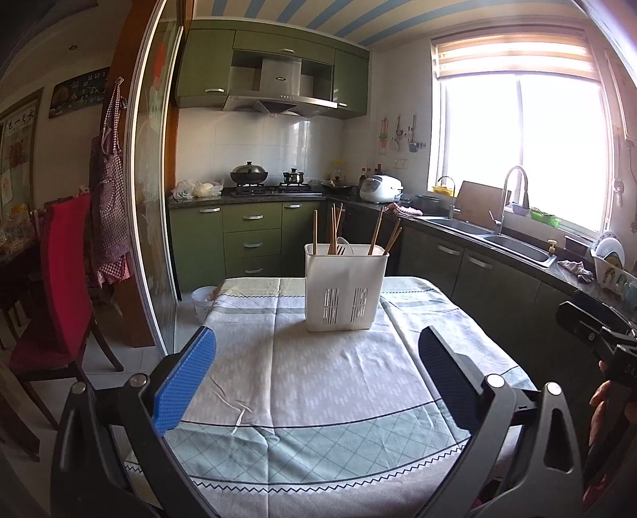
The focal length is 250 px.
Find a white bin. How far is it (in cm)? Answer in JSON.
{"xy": [343, 286], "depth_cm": 42.3}
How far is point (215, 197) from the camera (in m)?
1.74
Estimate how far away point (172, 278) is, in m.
1.55
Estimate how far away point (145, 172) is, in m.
0.89
